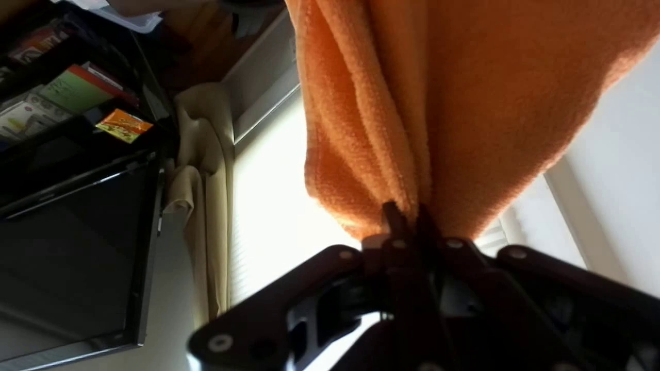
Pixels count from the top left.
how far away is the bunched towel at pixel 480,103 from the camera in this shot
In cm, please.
16.7

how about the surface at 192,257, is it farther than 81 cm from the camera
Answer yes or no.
Yes

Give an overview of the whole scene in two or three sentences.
The view is tilted, with a dark gripper at the bottom pinching a fuzzy orange cloth that fills much of the upper right. Behind it, bright light comes through a window with a beige curtain beside it. On the left are a black-framed screen and dark shelves holding assorted colorful items.

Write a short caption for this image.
Gripper holding an orange cloth

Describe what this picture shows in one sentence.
A dark robotic gripper holds an orange cloth in a room with a bright window, a beige curtain and a black-framed screen.

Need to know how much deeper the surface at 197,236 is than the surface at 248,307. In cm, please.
110.1

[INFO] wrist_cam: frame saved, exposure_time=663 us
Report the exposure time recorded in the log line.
The exposure time recorded is 663 us.

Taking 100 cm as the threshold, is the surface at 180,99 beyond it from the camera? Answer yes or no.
Yes

